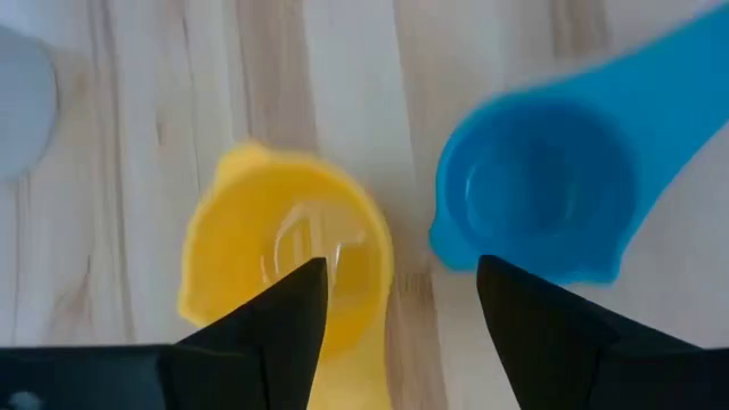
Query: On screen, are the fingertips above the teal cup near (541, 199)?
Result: no
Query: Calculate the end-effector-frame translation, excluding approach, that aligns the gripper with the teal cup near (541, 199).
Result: 5.7 cm right, then 1.0 cm up
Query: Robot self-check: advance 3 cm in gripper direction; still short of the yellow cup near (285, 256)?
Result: yes
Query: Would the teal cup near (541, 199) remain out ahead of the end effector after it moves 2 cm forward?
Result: yes
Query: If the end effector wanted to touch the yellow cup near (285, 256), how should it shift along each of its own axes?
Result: 4.8 cm left, then 2.2 cm down, then 5.3 cm forward
